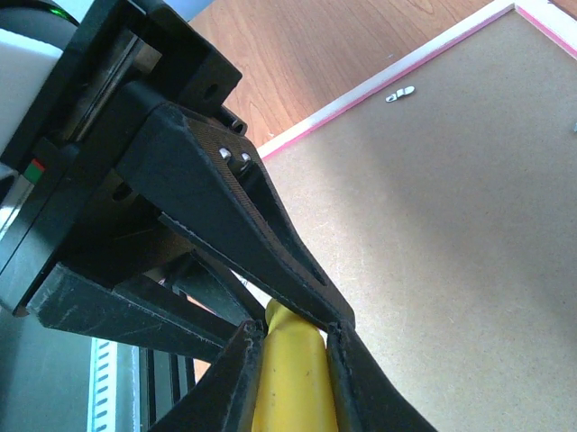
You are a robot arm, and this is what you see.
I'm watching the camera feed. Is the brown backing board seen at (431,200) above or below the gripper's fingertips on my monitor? above
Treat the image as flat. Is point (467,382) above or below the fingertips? below
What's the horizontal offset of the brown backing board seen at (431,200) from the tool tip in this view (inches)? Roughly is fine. 4 inches right
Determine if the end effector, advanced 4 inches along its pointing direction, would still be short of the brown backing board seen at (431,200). yep
